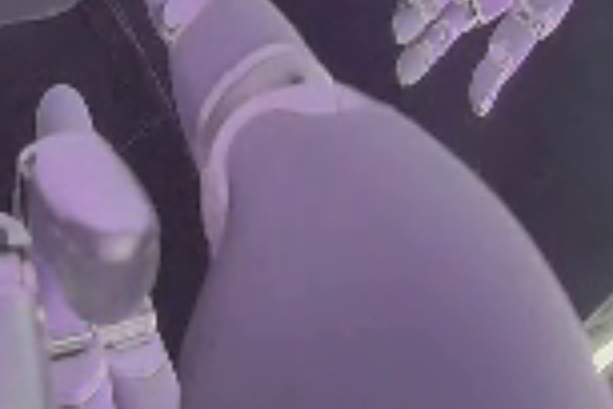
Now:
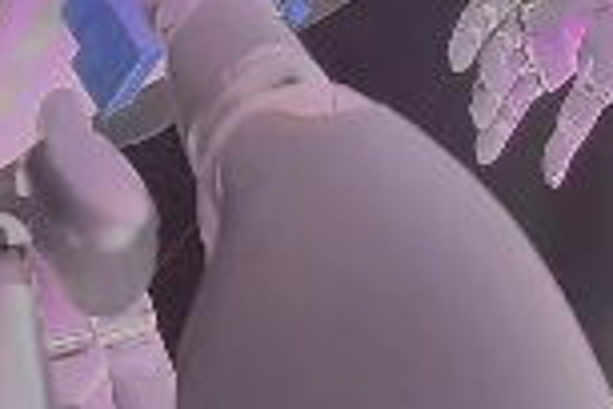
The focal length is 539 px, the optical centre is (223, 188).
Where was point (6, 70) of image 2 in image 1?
out of view
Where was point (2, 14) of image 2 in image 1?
out of view
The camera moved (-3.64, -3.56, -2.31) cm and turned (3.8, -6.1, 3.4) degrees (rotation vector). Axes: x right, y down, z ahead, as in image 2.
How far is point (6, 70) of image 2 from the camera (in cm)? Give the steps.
Match in image 1: out of view, so can't triangulate
Depth ≈ 14.0 cm
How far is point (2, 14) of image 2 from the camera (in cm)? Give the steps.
Match in image 1: out of view, so can't triangulate
Depth ≈ 11.7 cm
